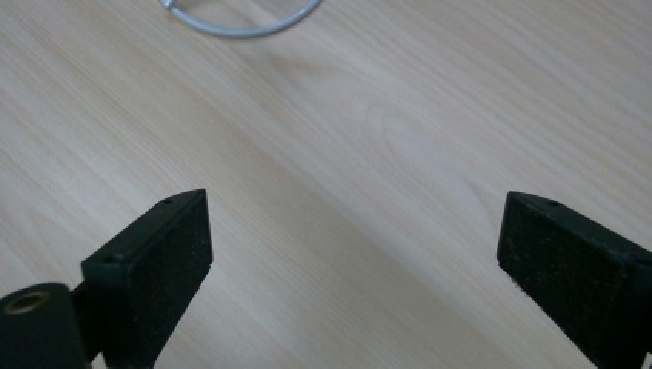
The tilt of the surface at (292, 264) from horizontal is 0°.
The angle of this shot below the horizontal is 78°.
